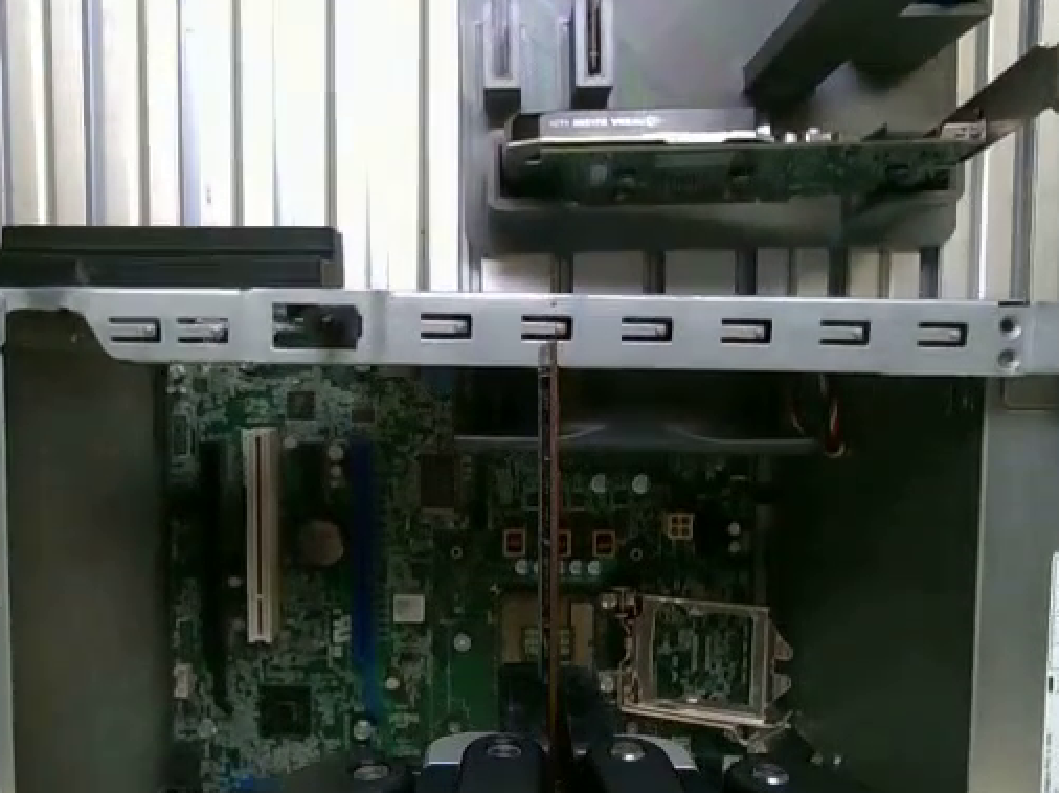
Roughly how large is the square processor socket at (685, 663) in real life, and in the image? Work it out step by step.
Physical span ≈ 6.1 cm
Endpoints: (629, 657), (785, 675)
Apparent span = √((785 − 629)² + (675 − 657)²) = 157 px
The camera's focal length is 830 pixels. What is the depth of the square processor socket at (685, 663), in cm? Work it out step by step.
Depth = focal length × physical span ÷ apparent span = 830 × 6.1 ÷ 157 = 32.2 cm
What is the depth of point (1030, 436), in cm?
19.9
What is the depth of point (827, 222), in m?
0.35
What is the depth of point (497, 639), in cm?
34.7
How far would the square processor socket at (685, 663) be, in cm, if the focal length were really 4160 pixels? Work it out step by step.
Depth = focal length × physical span ÷ apparent span = 4160 × 6.1 ÷ 157 = 161.6 cm
